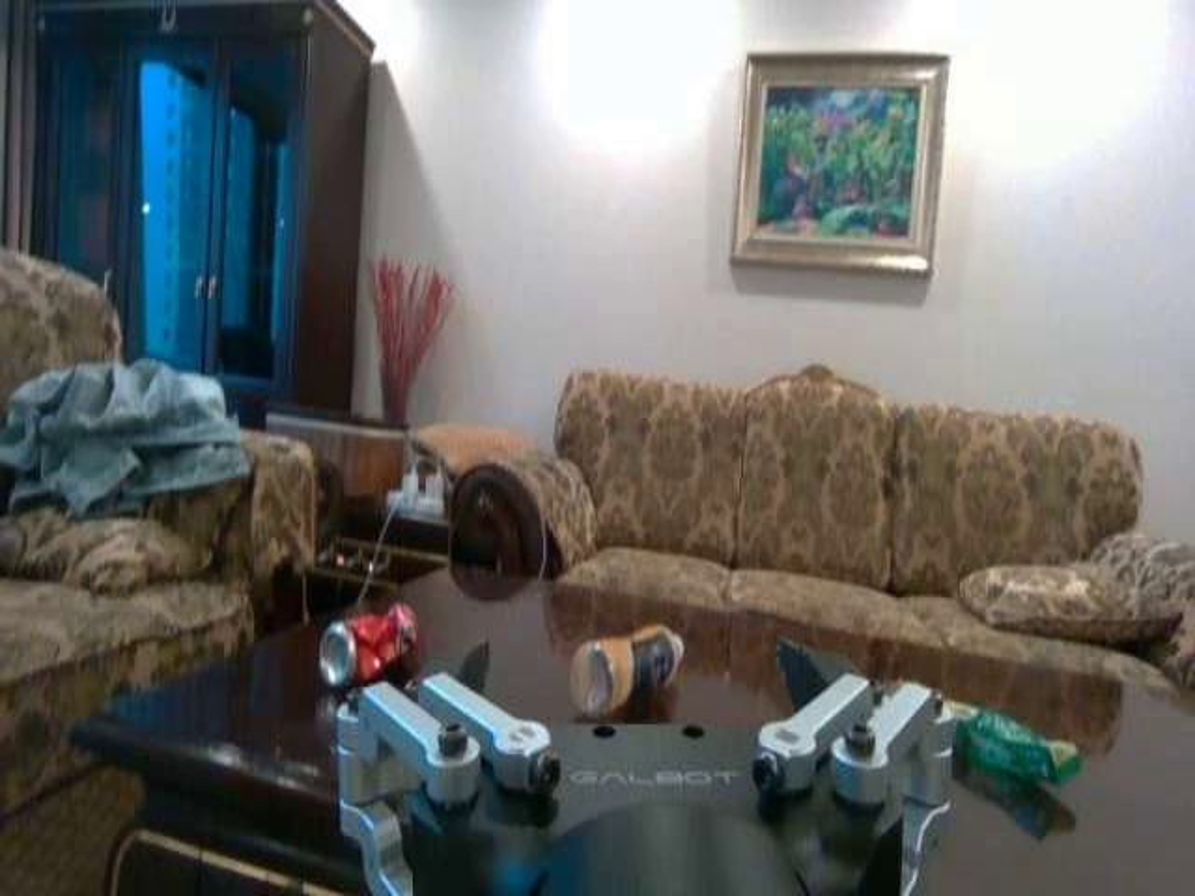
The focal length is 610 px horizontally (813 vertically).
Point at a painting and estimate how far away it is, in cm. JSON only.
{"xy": [841, 167], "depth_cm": 249.6}
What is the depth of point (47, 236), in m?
2.913
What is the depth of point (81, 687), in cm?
93.9
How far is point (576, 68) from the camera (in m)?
2.750
